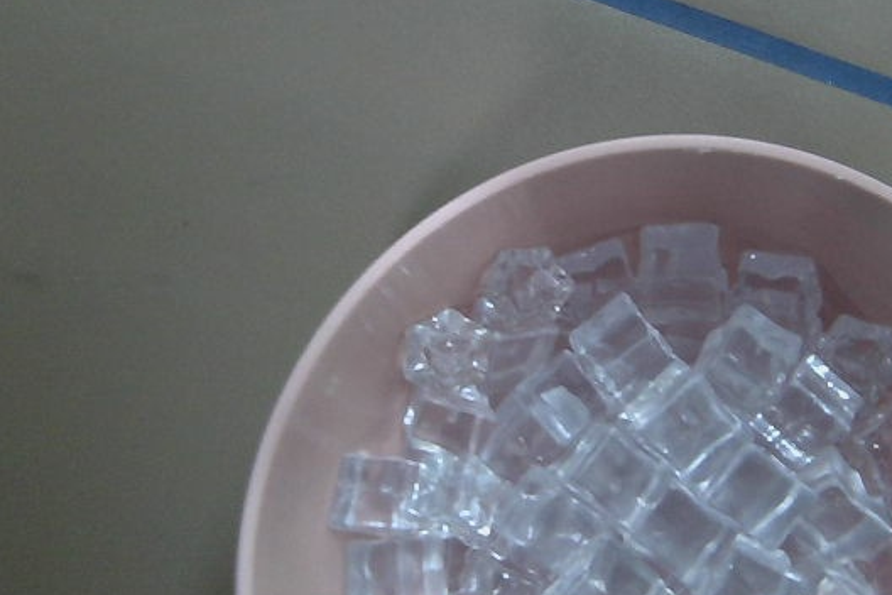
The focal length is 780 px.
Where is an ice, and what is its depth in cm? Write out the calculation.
Pixel: (397, 584)
Endpoints: (347, 579), (446, 579)
Size in the image = 446 - 347 = 99 px
Physical size ≈ 2.8 cm
Distance = focal length · physical size / size in the image = 780 · 2.8 / 99 = 22.1 cm
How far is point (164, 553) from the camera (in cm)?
27.3
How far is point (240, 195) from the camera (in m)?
0.283
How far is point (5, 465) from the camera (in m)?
0.277
